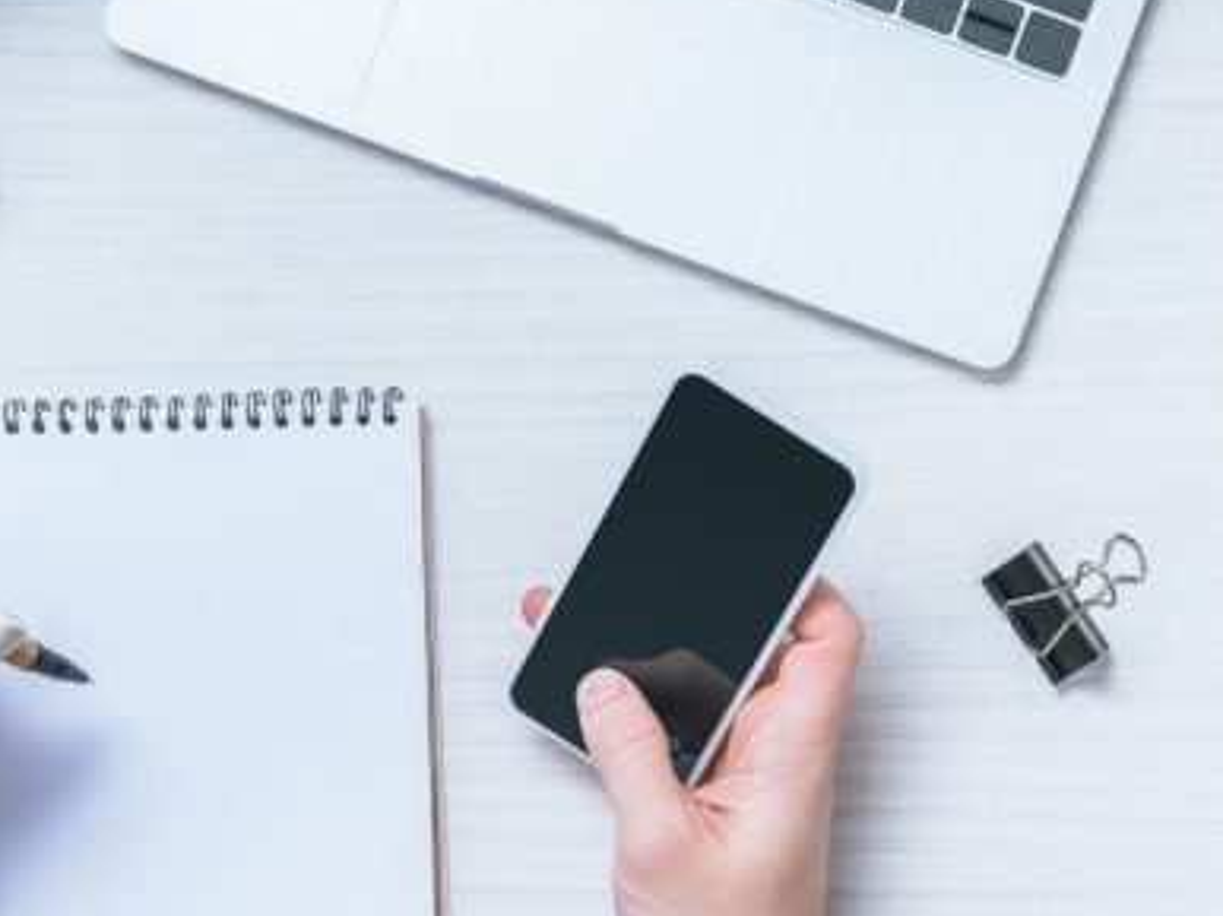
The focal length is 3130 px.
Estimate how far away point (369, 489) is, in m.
1.023
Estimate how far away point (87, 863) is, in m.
1.021
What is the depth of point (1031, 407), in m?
1.021
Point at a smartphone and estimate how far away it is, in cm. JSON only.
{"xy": [692, 568], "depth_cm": 100.1}
